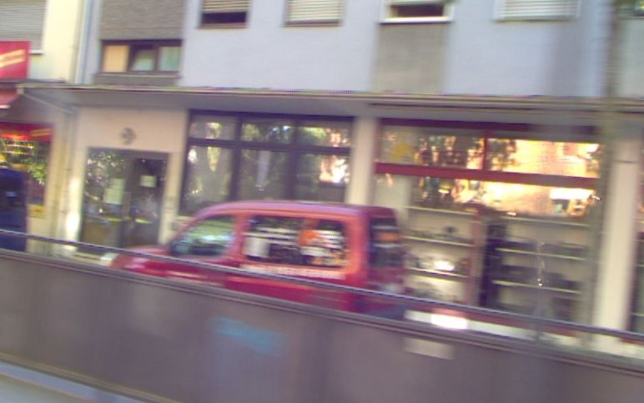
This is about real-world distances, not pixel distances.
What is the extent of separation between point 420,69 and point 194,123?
4.85 m

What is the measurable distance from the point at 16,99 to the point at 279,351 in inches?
564

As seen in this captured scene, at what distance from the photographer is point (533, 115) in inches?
491

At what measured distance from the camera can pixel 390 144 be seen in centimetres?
1465

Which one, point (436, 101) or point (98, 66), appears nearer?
point (436, 101)

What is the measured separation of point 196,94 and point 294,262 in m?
5.95

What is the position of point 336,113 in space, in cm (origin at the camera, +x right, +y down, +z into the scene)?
(24, -146, 1454)

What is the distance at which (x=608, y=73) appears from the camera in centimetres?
881

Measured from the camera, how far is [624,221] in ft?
41.1

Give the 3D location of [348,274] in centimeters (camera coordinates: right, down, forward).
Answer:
(27, 78, 908)

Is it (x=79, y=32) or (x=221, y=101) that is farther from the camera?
(x=79, y=32)

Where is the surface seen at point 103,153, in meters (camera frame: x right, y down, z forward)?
(-4.82, -1.00, 17.78)

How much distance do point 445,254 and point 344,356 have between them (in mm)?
10307

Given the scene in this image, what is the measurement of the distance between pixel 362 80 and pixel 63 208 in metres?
7.26

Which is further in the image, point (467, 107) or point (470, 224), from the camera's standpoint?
point (470, 224)

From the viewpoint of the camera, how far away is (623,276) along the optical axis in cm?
1248

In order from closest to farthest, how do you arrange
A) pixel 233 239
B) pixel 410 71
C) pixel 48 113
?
pixel 233 239
pixel 410 71
pixel 48 113

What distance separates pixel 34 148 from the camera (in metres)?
22.5

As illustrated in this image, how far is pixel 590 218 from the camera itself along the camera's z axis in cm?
863

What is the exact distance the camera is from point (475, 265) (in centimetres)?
1361

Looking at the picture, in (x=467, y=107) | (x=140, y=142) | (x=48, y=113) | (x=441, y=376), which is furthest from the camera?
(x=48, y=113)

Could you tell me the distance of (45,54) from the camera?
719 inches

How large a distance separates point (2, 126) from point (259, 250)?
11509 millimetres
